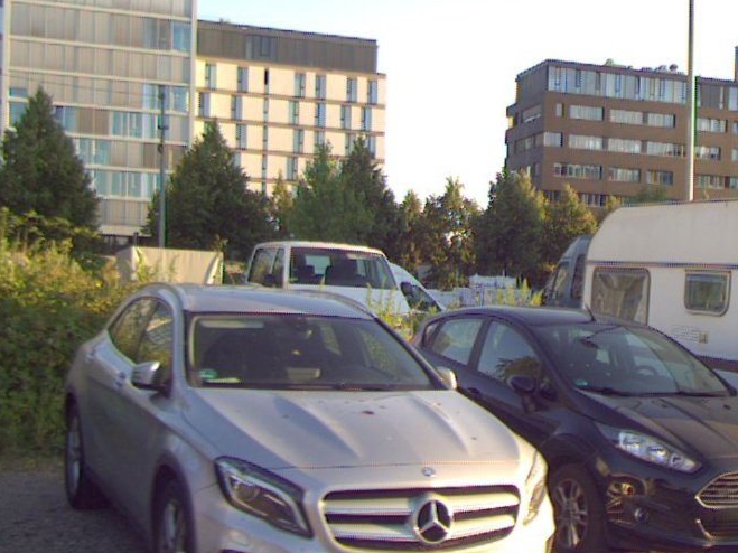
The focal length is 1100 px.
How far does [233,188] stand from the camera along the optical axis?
71.1 metres

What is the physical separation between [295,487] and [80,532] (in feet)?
9.24

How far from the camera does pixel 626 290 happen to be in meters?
11.0

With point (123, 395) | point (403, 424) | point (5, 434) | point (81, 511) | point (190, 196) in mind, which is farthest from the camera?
point (190, 196)

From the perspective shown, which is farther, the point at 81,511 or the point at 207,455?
the point at 81,511

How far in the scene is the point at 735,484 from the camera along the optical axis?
6.23 meters

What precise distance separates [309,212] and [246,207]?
88.6 ft

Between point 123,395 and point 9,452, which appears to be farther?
point 9,452

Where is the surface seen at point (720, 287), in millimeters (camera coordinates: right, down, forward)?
(2844, 82, 8676)

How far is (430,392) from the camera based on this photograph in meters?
5.79

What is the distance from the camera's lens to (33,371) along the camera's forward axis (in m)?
10.0

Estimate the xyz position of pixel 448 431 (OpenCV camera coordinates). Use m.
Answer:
(0.38, 0.69, 5.07)

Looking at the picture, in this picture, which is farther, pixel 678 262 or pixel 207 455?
pixel 678 262

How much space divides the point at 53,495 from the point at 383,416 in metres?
3.77

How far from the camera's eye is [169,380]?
5558 millimetres

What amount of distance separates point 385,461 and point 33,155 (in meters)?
65.9

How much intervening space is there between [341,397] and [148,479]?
3.18ft

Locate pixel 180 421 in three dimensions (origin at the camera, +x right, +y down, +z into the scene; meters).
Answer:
(-0.85, 0.64, 5.13)

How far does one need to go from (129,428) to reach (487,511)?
6.04ft

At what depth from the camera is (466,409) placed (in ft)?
17.9

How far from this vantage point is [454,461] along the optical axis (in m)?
4.79

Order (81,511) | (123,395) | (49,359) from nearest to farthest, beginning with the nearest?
1. (123,395)
2. (81,511)
3. (49,359)

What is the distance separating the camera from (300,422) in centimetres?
504
